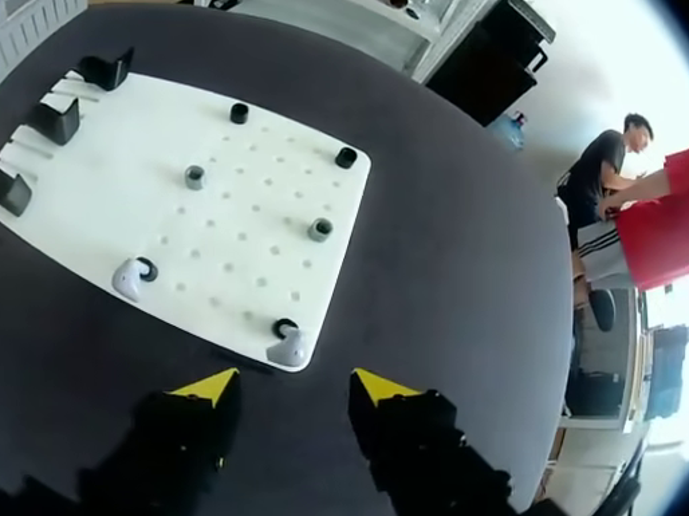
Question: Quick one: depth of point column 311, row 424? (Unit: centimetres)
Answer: 14.3

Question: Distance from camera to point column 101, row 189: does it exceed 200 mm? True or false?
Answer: false

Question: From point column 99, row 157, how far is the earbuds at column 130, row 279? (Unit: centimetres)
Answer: 10.9

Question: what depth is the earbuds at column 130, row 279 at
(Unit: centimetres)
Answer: 9.4

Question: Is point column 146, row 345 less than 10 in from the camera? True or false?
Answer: true

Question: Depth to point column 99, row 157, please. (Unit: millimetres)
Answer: 126

